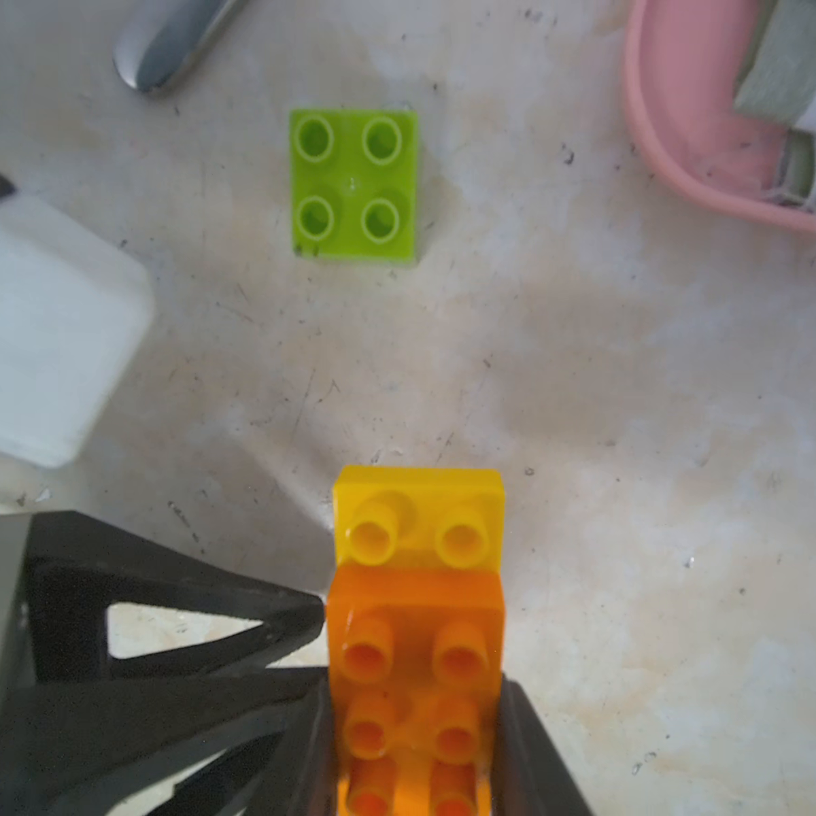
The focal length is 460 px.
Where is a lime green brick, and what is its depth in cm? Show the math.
Pixel: (353, 148)
Endpoints: (291, 184), (416, 187)
Size in pixels = sqrt((416 - 291)^2 + (187 - 184)^2) = 125 px
Actual size ≈ 3.1 cm
Distance = focal length * actual size / size in pixels = 460 * 3.1 / 125 = 11.4 cm
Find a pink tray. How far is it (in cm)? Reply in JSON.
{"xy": [710, 151], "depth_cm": 11.3}
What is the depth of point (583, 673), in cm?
16.3
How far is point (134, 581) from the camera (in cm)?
11.2
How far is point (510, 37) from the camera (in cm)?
11.9
